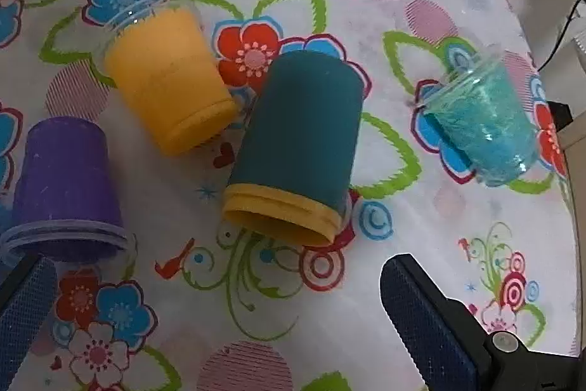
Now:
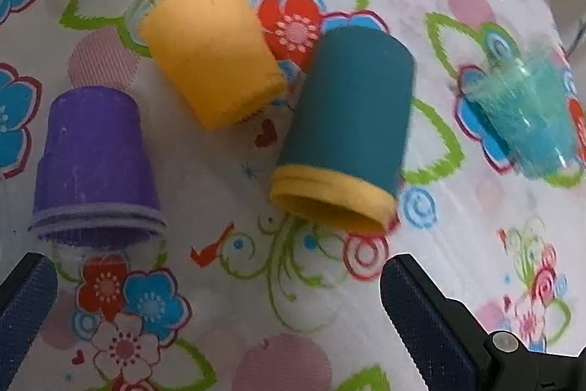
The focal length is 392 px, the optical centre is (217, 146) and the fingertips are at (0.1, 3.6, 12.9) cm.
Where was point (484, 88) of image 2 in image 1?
[436, 101]
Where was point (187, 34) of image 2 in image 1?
[142, 66]
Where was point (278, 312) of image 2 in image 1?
[238, 320]
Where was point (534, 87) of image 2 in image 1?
[487, 97]
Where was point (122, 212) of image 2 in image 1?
[87, 228]
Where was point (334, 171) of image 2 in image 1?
[279, 189]
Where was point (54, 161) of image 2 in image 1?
[29, 183]
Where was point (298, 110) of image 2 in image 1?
[247, 133]
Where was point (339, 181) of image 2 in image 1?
[284, 197]
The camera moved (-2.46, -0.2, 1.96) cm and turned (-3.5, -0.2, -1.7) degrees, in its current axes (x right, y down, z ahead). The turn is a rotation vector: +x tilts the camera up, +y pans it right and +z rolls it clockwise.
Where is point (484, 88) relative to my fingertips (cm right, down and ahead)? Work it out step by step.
Match in image 1: (436, 101)
Lens distortion: too large to triangulate
Depth by eye ≈ 21.1 cm
Right of the camera ≈ 17.5 cm
Down from the camera ≈ -3.8 cm
From the fingertips = (right, down, depth) - fingertips = (17.5, -3.8, 21.1) - (0.1, 3.6, 12.9) = (17.4, -7.4, 8.2) cm
Would the fingertips close on that exact spot? no
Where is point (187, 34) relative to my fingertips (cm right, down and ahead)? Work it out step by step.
Match in image 1: (142, 66)
Lens distortion: small
Without the rotation = (142, 66) rotated by (3.5, 0.2, 1.7) degrees = (145, 39)
Parallax in x = 145 - 187 = -42 px
Pixels from centre = 145 - 217 = -72 px
Depth = (focal length × move right - pixels from centre × move ahead) / parallax = (392 × (-2.46) - (-72) × 1.96) / (-42) = (-964.32 - (-141.12)) / (-42) = -823.2 / (-42) = 19.6 cm
Right of the camera ≈ -1.5 cm
Down from the camera ≈ -5.8 cm
From the fingertips = (right, down, depth) - fingertips = (-1.5, -5.8, 19.6) - (0.1, 3.6, 12.9) = (-1.6, -9.4, 6.7) cm
Would the fingertips close on that exact spot? no
